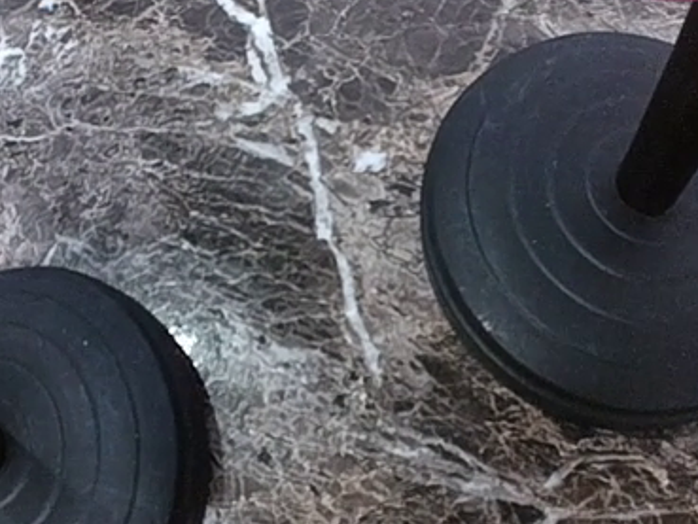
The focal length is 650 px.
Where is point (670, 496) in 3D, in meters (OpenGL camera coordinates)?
(0.079, -0.058, -0.139)

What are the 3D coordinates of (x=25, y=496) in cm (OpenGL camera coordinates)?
(-8.0, -5.9, -14.0)

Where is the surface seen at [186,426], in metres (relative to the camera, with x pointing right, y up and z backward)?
(-0.039, -0.040, -0.151)

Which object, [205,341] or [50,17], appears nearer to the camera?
[205,341]

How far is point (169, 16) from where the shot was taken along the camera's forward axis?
0.704 feet

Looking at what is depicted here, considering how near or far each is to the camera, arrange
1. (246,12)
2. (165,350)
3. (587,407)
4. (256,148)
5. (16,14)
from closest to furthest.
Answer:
(587,407) → (165,350) → (256,148) → (246,12) → (16,14)

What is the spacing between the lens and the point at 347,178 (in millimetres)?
181

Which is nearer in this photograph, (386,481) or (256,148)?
(386,481)

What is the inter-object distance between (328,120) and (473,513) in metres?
0.117

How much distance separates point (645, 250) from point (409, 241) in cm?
6.2

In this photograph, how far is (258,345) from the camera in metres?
0.167

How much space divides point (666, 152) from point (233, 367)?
0.117 m

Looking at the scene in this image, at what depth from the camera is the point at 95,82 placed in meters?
0.208

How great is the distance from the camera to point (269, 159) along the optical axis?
187 millimetres

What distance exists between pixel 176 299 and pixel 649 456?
0.131 metres

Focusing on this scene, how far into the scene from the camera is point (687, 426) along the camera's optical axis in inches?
5.70

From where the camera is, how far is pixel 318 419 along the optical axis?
0.519 feet

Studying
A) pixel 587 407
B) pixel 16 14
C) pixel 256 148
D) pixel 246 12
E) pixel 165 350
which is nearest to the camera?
pixel 587 407

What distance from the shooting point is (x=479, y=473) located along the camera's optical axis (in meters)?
0.148

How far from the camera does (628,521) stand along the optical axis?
139 mm

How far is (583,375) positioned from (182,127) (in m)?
0.137

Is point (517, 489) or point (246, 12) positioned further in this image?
point (246, 12)

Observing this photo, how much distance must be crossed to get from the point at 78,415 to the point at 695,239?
0.515ft
